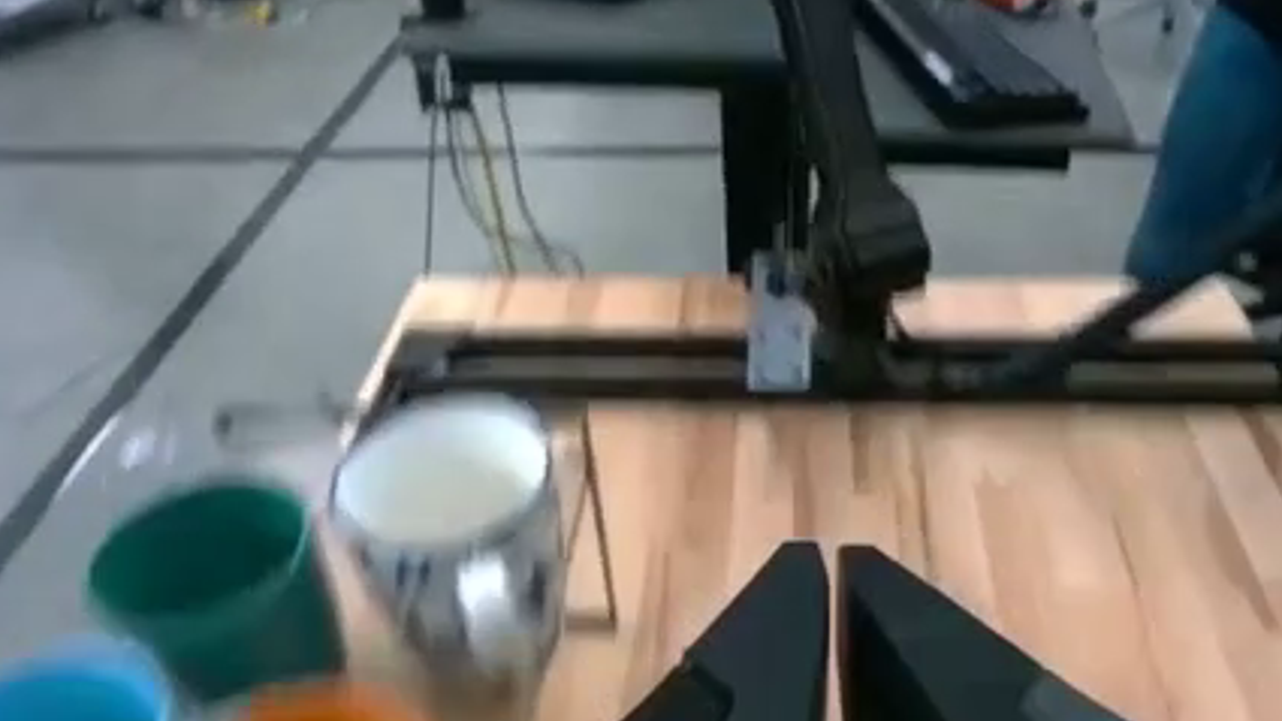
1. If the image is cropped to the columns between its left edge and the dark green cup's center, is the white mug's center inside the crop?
no
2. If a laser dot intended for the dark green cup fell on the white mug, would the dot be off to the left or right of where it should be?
right
